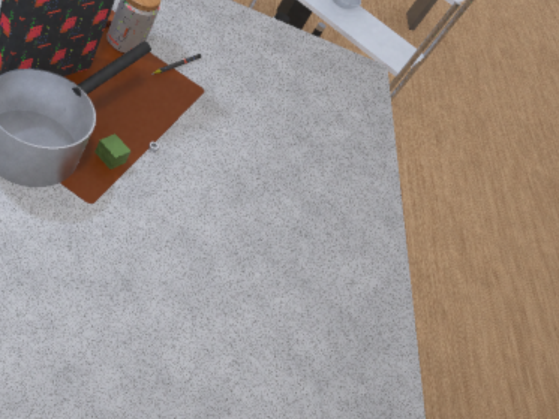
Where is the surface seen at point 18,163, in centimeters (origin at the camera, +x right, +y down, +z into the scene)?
(-38.4, -6.6, 97.0)

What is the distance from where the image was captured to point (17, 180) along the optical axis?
1.00m

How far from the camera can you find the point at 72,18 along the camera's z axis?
1.08 metres

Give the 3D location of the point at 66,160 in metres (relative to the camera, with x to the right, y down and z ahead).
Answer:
(-0.320, -0.073, 1.002)

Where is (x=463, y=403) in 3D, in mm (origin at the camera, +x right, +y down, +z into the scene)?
(571, 616, 2416)

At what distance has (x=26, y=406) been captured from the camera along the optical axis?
0.82m

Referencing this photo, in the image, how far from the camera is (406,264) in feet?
4.31

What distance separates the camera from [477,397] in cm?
246.2

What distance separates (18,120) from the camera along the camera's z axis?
1076 millimetres

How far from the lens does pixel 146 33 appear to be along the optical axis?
1.29 meters

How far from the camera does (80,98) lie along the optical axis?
1.06m

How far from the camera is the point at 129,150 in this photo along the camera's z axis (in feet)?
3.66
